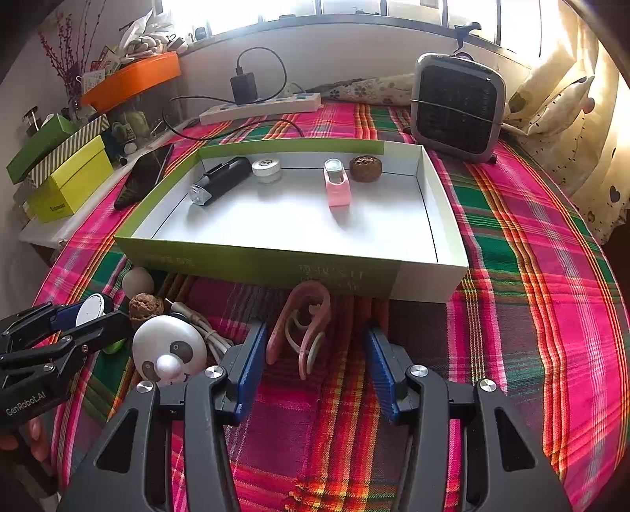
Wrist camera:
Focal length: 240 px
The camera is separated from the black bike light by 21 cm.
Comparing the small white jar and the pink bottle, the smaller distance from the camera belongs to the pink bottle.
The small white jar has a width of 3 cm.
